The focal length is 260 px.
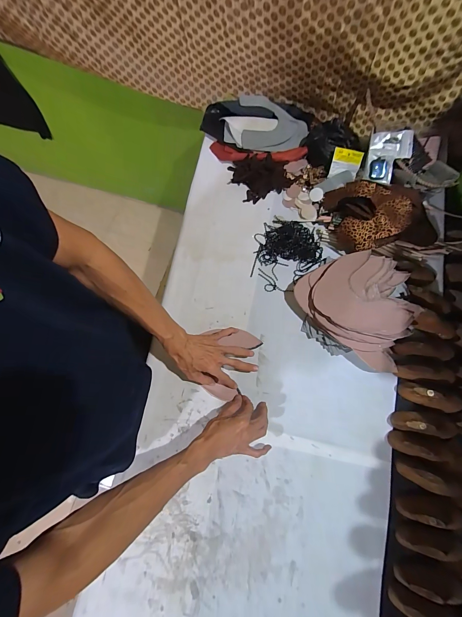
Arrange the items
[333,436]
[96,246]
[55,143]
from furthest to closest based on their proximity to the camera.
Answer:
[55,143] > [333,436] > [96,246]

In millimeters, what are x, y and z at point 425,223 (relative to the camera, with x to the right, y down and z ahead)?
(487, -214, 661)

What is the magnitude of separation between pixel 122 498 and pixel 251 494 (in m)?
0.30

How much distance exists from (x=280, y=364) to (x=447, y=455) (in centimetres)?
39.3

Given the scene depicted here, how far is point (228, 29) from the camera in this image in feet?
2.14

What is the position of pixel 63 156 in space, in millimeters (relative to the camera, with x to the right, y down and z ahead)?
(-875, -798, 1384)

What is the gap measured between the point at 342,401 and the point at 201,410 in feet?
1.05

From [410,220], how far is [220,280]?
478 mm

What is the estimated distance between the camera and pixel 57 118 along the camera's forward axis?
1.18m

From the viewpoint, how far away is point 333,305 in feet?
1.94

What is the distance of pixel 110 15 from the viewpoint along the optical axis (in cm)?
71.1

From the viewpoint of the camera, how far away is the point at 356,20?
56.6 cm

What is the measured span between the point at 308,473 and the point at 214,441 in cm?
24.4

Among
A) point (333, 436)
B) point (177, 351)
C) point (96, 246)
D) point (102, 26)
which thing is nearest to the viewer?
point (96, 246)

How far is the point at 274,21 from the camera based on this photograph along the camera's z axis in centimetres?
60.9

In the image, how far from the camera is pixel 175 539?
53.6 centimetres

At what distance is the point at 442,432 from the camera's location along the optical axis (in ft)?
1.82

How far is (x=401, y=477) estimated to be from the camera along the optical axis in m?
0.56

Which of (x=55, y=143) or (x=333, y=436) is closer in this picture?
(x=333, y=436)

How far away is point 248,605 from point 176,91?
1.33 metres

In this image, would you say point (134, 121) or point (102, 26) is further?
point (134, 121)

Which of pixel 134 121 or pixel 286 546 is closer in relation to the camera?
pixel 286 546

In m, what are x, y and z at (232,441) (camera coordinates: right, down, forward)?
(0.003, 0.248, 0.493)
